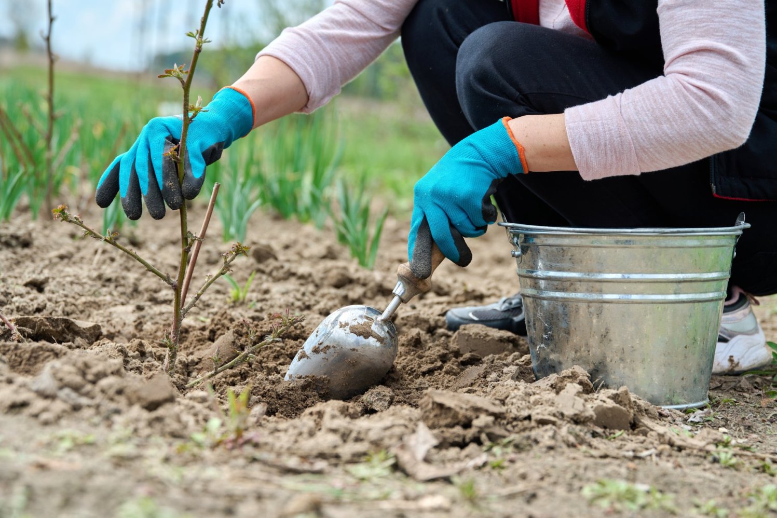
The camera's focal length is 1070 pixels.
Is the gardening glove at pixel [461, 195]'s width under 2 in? no
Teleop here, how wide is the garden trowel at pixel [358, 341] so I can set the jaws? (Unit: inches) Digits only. 3.4
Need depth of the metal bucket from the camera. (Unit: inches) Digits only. 43.0
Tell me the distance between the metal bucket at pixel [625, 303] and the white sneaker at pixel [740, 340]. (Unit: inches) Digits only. 10.7
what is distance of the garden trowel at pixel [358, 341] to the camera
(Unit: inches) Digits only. 44.9
